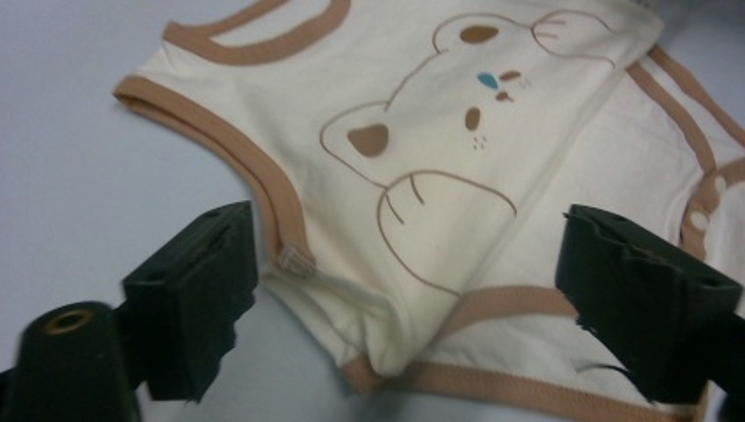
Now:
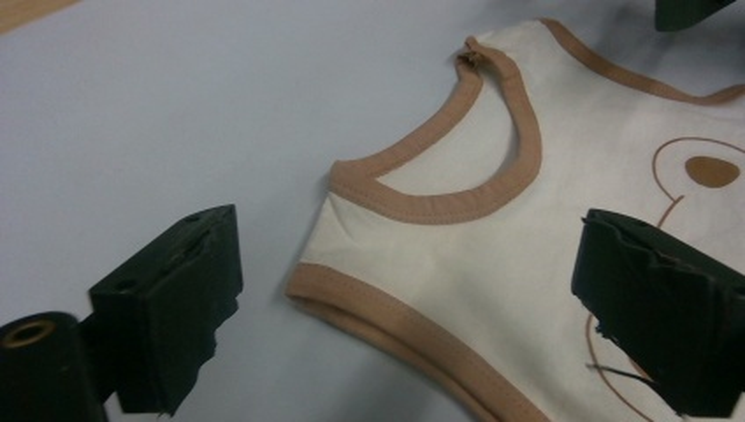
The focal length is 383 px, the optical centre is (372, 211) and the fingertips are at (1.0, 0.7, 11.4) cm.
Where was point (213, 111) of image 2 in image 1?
out of view
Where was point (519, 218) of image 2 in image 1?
[309, 63]
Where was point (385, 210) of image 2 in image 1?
[207, 55]
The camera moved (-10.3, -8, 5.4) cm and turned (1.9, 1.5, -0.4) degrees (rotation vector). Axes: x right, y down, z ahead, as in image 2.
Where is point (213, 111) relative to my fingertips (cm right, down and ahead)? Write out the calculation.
Match in image 1: out of view, so can't triangulate
Estimated depth ≈ 18.0 cm
Right of the camera = (x − centre x) × depth ÷ focal length = (213 − 372) × 18.0 ÷ 383 = -7.5 cm
Down from the camera = (y − centre y) × depth ÷ focal length = (111 − 211) × 18.0 ÷ 383 = -4.7 cm
Offset = (right, down, depth) − fingertips = (-7.5, -4.7, 18.0) − (1.0, 0.7, 11.4) = (-8.5, -5.4, 6.6) cm
Between the fingers? no
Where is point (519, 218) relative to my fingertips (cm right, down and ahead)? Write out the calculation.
Match in image 1: (309, 63)
Lens distortion: small
Without the rotation = (309, 63) rotated by (-1.9, -1.5, 0.4) degrees = (300, 76)
Parallax in x = 300 − 519 = -219 px
Pixels from centre = 300 − 372 = -72 px
Depth = (focal length × move right − pixels from centre × move ahead) ÷ parallax = (383 × (-10.3) − (-72) × 5.4) ÷ (-219) = (-3944.9 − (-388.8)) ÷ (-219) = -3556.1 ÷ (-219) = 16.2 cm
Right of the camera = (x − centre x) × depth ÷ focal length = (519 − 372) × 16.2 ÷ 383 = 6.2 cm
Down from the camera = (y − centre y) × depth ÷ focal length = (218 − 211) × 16.2 ÷ 383 = 0.3 cm
Offset = (right, down, depth) − fingertips = (6.2, 0.3, 16.2) − (1.0, 0.7, 11.4) = (5.2, -0.4, 4.8) cm
Between the fingers? no
